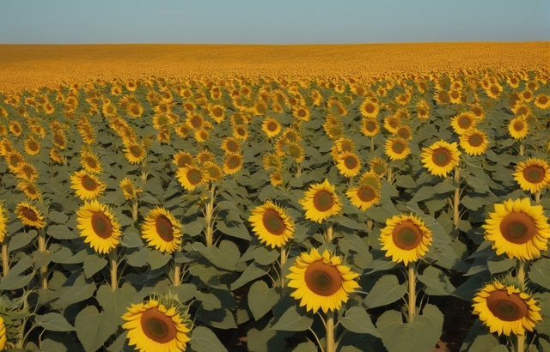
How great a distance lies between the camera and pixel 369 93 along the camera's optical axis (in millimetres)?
12055

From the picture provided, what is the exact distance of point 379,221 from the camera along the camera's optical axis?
4.59 m

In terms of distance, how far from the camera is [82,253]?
3977 mm

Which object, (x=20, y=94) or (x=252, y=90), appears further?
(x=20, y=94)

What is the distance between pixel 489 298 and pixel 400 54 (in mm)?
52496

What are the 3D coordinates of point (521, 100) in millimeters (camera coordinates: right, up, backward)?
(4773, 1458, -10055)

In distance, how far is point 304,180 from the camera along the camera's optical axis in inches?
237

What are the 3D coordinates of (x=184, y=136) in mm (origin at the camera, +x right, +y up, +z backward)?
(-1452, 640, -8305)

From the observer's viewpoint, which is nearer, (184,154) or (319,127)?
(184,154)

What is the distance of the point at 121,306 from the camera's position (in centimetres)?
367

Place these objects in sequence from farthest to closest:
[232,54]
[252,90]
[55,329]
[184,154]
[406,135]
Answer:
1. [232,54]
2. [252,90]
3. [406,135]
4. [184,154]
5. [55,329]

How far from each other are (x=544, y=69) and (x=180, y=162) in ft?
56.1

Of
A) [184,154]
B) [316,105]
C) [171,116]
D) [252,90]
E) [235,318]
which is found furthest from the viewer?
[252,90]

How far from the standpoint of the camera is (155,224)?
12.0ft

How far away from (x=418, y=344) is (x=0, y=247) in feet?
12.3

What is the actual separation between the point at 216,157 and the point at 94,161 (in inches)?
58.4

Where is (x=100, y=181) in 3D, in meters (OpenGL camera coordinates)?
(-1.76, -0.06, -5.22)

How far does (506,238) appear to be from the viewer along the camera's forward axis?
3.03 metres

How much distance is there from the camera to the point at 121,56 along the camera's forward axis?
2421 inches

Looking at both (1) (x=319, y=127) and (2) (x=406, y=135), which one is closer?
(2) (x=406, y=135)

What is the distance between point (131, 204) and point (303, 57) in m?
50.3

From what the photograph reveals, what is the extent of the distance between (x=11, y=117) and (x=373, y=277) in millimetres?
10768

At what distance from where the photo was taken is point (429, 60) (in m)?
45.6
